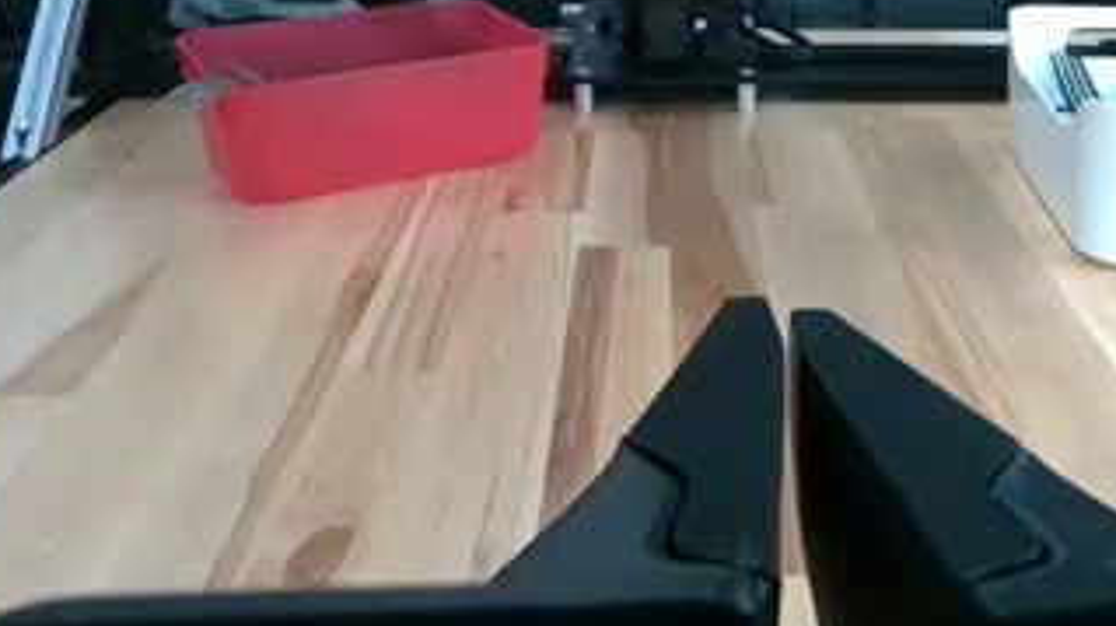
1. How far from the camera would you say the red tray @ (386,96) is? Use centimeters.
60.2
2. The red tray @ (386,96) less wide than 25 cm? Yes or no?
Yes.
